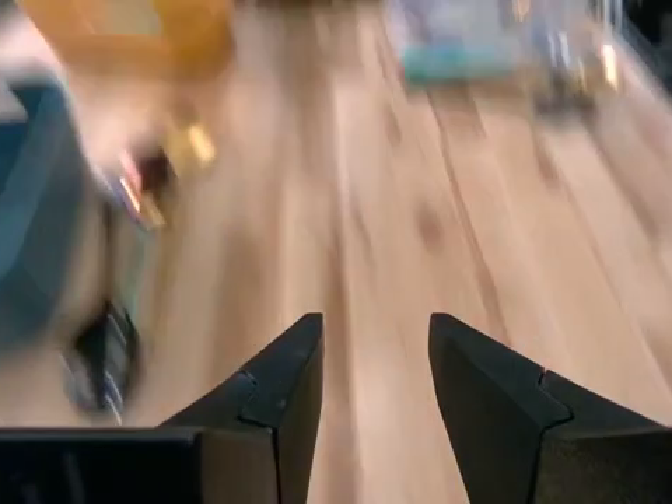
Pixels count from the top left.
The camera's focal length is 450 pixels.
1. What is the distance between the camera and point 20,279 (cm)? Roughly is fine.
The depth is 25 cm.
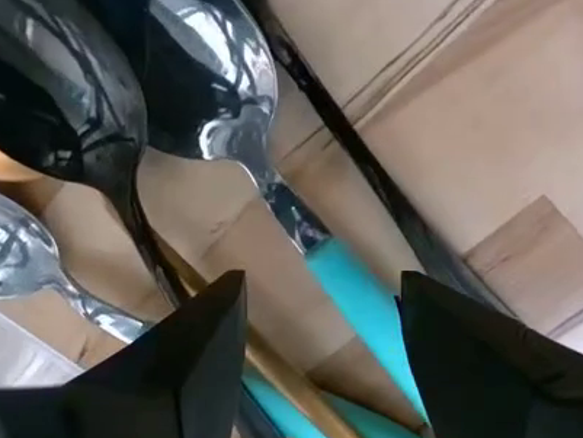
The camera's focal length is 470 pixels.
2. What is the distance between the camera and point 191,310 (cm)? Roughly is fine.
The depth is 8 cm.
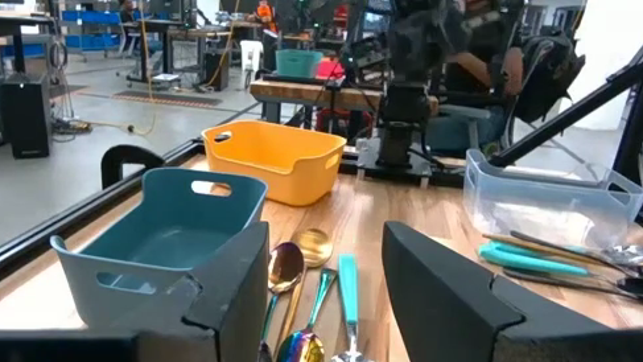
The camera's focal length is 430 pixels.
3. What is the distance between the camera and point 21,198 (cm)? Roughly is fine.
The depth is 248 cm.
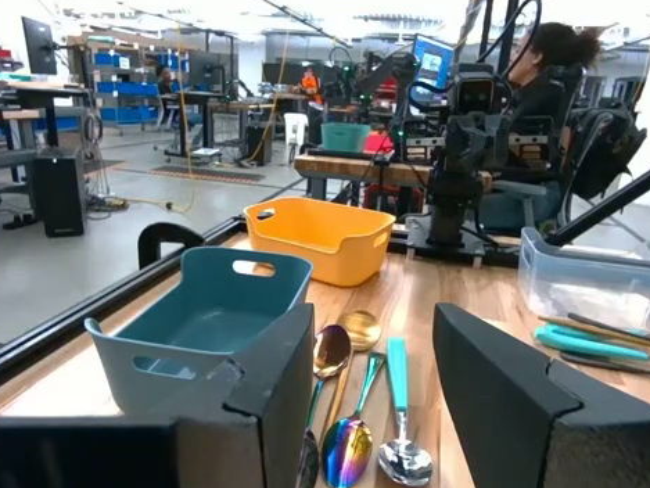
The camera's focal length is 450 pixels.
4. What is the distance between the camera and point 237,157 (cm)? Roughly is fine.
The depth is 589 cm.
